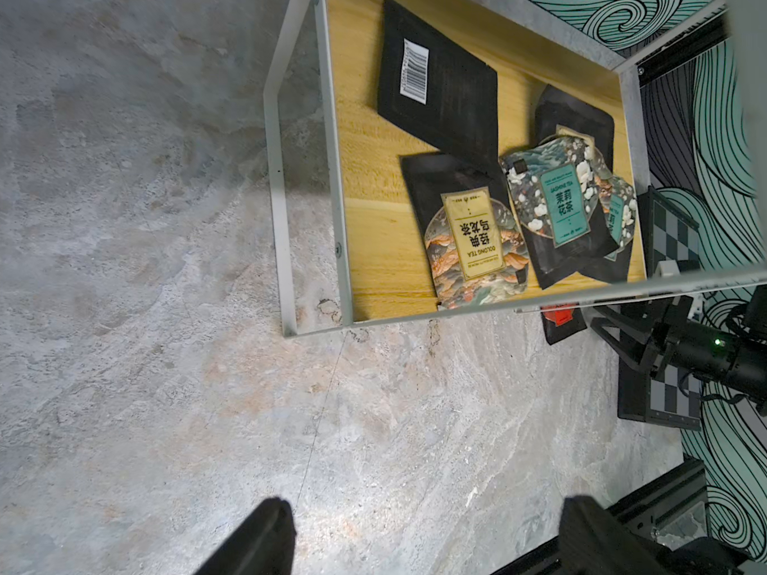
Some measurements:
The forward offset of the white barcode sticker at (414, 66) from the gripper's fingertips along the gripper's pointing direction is 19 cm.
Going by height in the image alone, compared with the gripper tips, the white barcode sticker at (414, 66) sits higher.
